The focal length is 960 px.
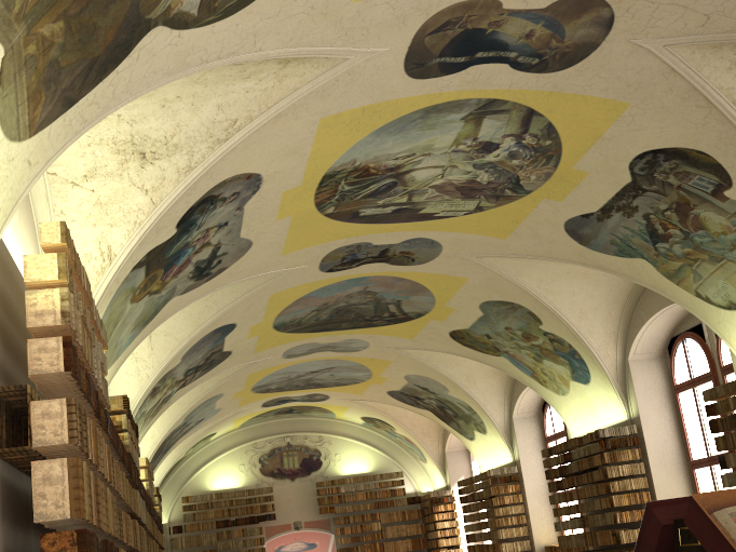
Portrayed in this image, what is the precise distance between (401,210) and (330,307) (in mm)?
6015

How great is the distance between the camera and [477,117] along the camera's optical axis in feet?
44.0

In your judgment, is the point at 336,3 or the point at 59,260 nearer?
the point at 59,260

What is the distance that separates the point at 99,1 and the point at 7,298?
10.1ft

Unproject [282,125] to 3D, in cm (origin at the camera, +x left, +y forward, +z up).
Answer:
(105, 1173, 182)

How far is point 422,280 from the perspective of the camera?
2062cm

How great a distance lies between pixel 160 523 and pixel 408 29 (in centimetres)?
2254

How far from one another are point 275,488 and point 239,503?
1787mm

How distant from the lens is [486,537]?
1137 inches

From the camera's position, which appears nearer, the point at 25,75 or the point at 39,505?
the point at 25,75

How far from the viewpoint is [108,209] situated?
37.1 ft

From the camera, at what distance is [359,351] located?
26.9 m

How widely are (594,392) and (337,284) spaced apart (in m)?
6.61

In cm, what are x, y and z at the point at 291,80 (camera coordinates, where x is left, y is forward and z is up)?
(86, 1088, 220)

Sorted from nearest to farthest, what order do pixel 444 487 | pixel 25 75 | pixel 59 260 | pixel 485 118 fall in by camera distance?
pixel 25 75 < pixel 59 260 < pixel 485 118 < pixel 444 487

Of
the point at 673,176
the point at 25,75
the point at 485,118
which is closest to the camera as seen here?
the point at 25,75

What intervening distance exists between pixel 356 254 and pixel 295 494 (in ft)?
65.8

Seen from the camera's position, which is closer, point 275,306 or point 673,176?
point 673,176

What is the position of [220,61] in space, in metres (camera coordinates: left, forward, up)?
(1.42, 9.26, 2.06)

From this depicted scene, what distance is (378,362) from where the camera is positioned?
28102mm

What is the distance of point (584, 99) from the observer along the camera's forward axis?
13.0 m

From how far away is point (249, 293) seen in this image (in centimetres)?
1851

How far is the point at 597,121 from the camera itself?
13526 mm
